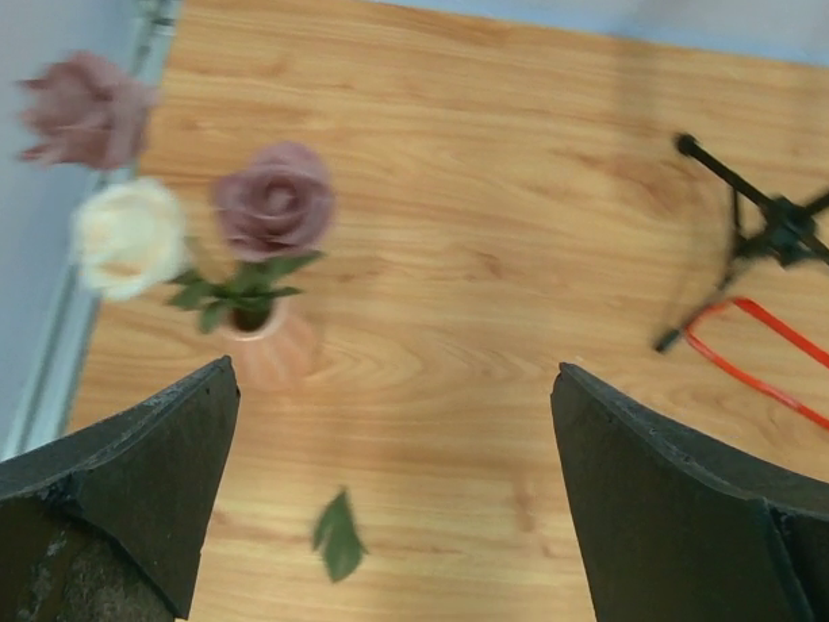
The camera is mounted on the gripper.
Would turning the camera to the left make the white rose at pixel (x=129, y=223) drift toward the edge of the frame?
no
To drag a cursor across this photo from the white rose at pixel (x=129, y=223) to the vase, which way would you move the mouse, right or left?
right
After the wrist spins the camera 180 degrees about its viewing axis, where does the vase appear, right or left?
right
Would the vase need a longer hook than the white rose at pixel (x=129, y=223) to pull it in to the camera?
yes
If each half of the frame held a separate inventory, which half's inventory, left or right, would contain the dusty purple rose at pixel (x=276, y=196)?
left
